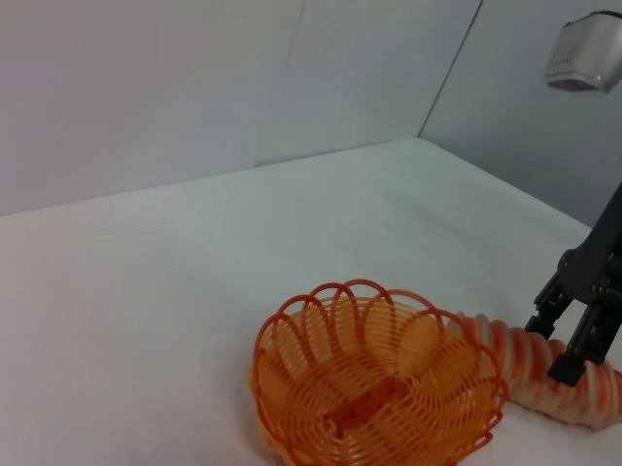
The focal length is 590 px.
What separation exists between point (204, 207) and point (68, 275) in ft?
0.536

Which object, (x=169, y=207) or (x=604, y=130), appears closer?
(x=169, y=207)

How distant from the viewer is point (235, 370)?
39.9 cm

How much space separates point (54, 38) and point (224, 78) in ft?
0.565

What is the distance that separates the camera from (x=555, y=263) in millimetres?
697

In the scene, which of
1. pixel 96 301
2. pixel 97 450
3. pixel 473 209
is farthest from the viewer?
pixel 473 209

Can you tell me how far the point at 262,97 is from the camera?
23.75 inches

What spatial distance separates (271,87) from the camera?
1.988 ft

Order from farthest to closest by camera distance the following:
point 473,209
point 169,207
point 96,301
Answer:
1. point 473,209
2. point 169,207
3. point 96,301

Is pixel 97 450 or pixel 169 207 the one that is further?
pixel 169 207

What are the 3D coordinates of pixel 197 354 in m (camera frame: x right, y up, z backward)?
(-0.072, -0.081, -0.401)

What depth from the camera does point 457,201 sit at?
2.541 feet

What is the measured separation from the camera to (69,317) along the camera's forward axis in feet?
1.301

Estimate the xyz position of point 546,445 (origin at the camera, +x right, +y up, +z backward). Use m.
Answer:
(0.173, -0.150, -0.428)

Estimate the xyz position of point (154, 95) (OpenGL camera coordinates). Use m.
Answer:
(-0.125, 0.117, -0.495)

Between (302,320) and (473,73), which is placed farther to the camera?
(473,73)

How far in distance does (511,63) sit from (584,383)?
1.946 feet

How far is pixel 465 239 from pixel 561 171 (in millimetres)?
327

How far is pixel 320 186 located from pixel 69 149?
29.7 cm

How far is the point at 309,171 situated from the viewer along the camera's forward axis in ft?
2.333

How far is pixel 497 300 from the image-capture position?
58.1 cm

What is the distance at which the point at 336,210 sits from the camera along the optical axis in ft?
2.110

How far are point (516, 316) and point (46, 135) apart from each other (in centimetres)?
43.7
